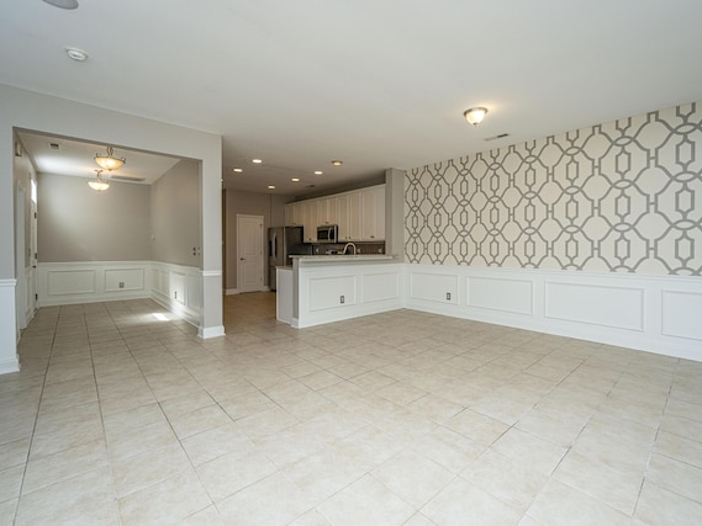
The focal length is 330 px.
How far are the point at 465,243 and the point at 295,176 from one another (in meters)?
3.91

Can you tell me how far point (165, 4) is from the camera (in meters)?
2.14

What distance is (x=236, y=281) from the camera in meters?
9.00

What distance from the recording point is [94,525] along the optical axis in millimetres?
1436

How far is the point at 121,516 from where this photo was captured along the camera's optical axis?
148 cm

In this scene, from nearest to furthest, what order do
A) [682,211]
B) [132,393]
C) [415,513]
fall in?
1. [415,513]
2. [132,393]
3. [682,211]

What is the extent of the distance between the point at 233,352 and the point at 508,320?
3936 mm

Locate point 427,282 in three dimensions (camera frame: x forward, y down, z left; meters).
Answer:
(6.15, 0.37, -1.48)

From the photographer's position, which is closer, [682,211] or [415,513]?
[415,513]

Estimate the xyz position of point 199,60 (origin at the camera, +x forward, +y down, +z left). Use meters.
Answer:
(2.77, -1.68, 1.25)

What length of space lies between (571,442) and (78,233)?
897 cm

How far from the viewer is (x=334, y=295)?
5.40 m

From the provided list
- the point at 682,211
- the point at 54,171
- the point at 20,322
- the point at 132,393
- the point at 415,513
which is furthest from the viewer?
the point at 54,171

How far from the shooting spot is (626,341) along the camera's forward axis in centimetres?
381

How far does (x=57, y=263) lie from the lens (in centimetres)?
694

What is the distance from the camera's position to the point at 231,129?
14.2 ft

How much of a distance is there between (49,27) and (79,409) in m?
2.76

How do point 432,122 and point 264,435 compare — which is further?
point 432,122

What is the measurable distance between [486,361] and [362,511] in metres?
2.39

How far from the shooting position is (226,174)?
701 cm

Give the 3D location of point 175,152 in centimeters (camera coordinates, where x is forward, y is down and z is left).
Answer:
(418, -139, 218)

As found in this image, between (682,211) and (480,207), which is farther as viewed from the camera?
(480,207)

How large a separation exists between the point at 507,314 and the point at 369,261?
2482 mm
